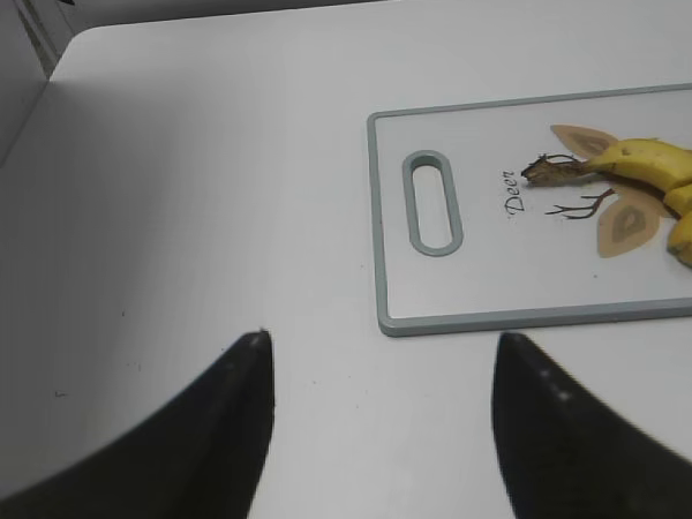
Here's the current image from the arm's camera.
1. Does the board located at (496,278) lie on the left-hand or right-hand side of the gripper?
The board located at (496,278)? right.
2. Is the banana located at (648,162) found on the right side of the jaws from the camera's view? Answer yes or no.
Yes.
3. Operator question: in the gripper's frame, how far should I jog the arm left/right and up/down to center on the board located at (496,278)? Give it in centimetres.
To line the gripper up with the board located at (496,278) in its own frame, it should move 8 centimetres to the right and 10 centimetres down.
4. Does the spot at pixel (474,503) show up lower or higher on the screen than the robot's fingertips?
The spot at pixel (474,503) is lower in the picture.
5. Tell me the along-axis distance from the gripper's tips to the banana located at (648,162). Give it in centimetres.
I'd say 31 centimetres.
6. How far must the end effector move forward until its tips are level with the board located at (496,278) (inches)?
Roughly 10 inches ahead of the tips.
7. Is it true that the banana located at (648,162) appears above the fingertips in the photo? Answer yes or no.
Yes.
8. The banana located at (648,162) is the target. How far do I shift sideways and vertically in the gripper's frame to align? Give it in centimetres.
Move 20 centimetres to the right and 3 centimetres down.
